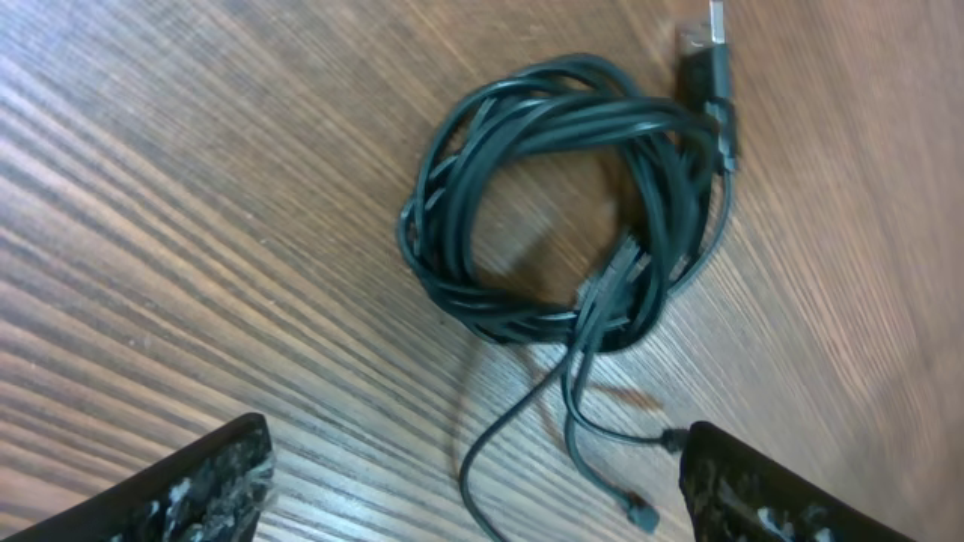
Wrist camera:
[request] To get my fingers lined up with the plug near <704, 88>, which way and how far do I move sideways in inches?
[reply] right: 2.7
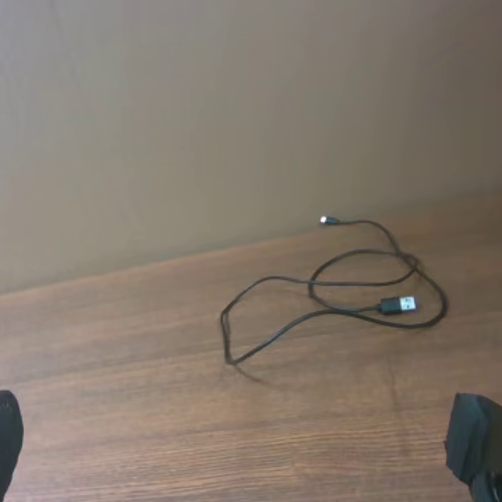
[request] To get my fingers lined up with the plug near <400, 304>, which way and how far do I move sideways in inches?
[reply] right: 5.7
